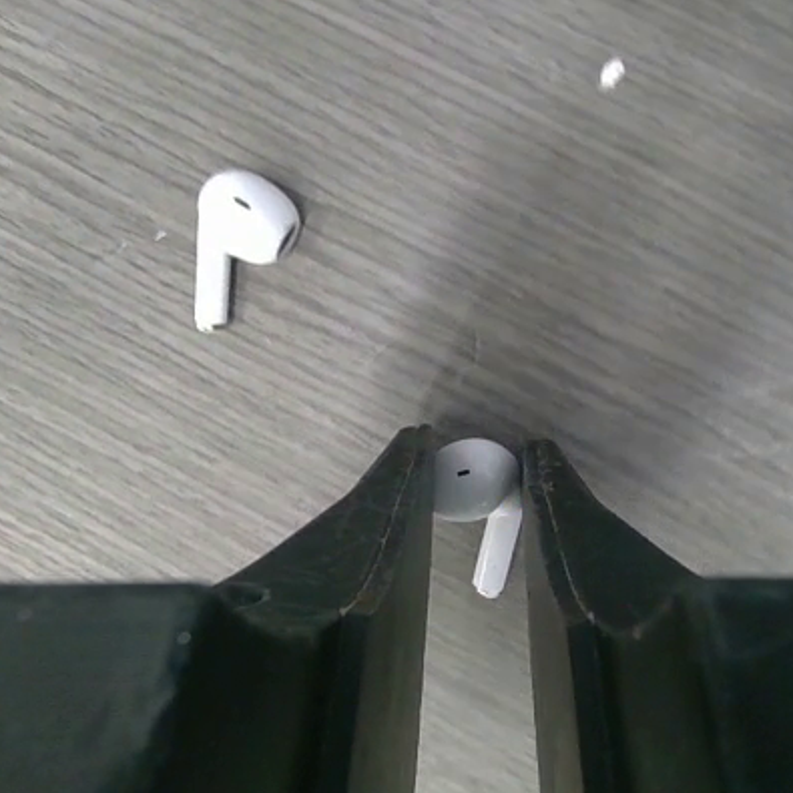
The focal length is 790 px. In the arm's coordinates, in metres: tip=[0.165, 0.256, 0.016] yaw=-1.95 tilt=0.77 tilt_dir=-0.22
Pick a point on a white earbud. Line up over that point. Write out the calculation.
White earbud: pixel (249, 221)
Going straight down, the gripper lands at: (476, 461)
Error right in the image ≈ -0.040 m
Error up in the image ≈ 0.044 m
Image right, in the arm's axes = (cos(yaw), sin(yaw)) = (cos(-1.95), sin(-1.95)) = (-0.370, -0.929)
Image up, in the arm's axes = (-sin(yaw), cos(yaw)) = (0.929, -0.370)
Move = error right * image right + error up * image up = -0.040 * (-0.370, -0.929) + 0.044 * (0.929, -0.370) = (0.056, 0.021) m
New position = tip + move = (0.165, 0.256) + (0.056, 0.021) = (0.221, 0.277) m
Length of the move = sqrt(0.056^2 + 0.021^2) = 0.060 m
Lined up already (within 0.02 m)? 0.060 >= 0.02, so no
